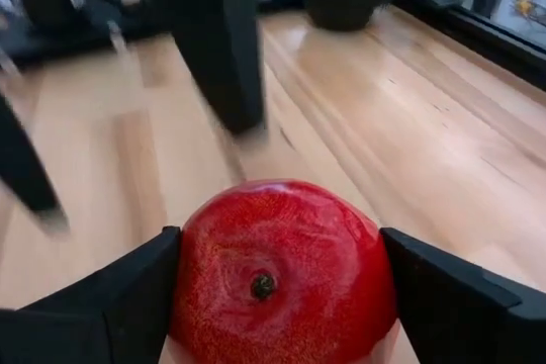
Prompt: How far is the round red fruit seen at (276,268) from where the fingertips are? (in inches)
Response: 1.3 inches.

